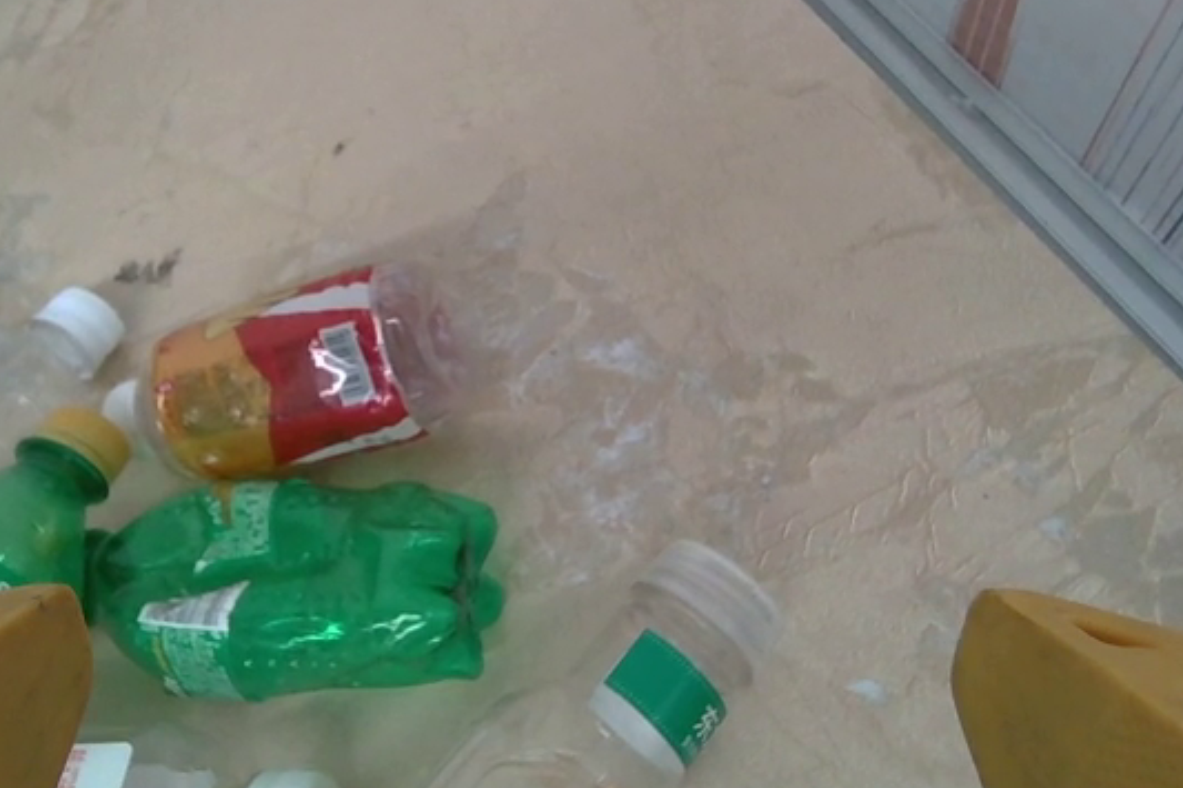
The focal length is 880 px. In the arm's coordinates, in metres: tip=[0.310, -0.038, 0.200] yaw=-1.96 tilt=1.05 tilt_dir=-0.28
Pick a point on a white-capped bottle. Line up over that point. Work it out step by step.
White-capped bottle: at (575, 769)
Where the gripper would land: (634, 766)
Error right in the picture ≈ -0.014 m
Error up in the picture ≈ -0.001 m
Picture right, in the arm's axes = (cos(yaw), sin(yaw)) = (cos(-1.96), sin(-1.96)) = (-0.379, -0.925)
Picture up, in the arm's axes = (-sin(yaw), cos(yaw)) = (0.925, -0.379)
Move = error right × picture right + error up × picture up = -0.014 × (-0.379, -0.925) + (-0.001) × (0.925, -0.379) = (0.004, 0.013) m
Target = tip + move = (0.310, -0.038) + (0.004, 0.013) = (0.314, -0.025) m
Length of the move = √(0.004² + 0.013²) = 0.014 m
Lined up before the move (within 0.02 m)? 0.014 < 0.02, so yes
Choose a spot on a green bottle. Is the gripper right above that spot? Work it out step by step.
Green bottle: at (245, 591)
Where the gripper would land: (634, 766)
Error right in the picture ≈ -0.109 m
Error up in the picture ≈ 0.046 m
Picture right, in the arm's axes = (cos(yaw), sin(yaw)) = (cos(-1.96), sin(-1.96)) = (-0.379, -0.925)
Picture up, in the arm's axes = (-sin(yaw), cos(yaw)) = (0.925, -0.379)
Move = error right × picture right + error up × picture up = -0.109 × (-0.379, -0.925) + 0.046 × (0.925, -0.379) = (0.084, 0.083) m
Target = tip + move = (0.310, -0.038) + (0.084, 0.083) = (0.394, 0.045) m
Length of the move = √(0.084² + 0.083²) = 0.118 m
Lined up (within 0.02 m)? 0.118 ≥ 0.02, so no
